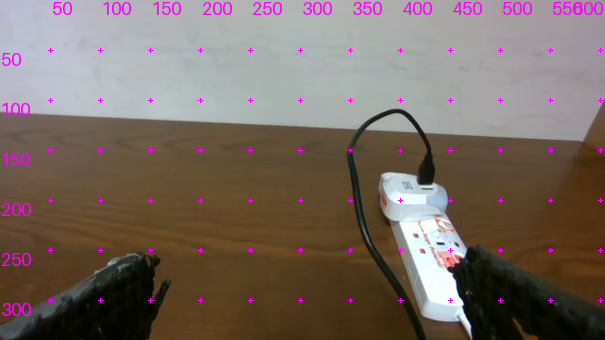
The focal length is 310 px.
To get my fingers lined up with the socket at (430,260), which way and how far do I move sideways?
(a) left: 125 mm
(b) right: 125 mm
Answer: b
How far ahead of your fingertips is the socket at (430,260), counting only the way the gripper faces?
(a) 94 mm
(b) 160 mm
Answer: b
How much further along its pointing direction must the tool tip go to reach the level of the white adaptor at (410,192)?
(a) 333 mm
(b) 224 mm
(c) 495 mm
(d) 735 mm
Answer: b
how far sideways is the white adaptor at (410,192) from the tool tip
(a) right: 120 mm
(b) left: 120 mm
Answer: a
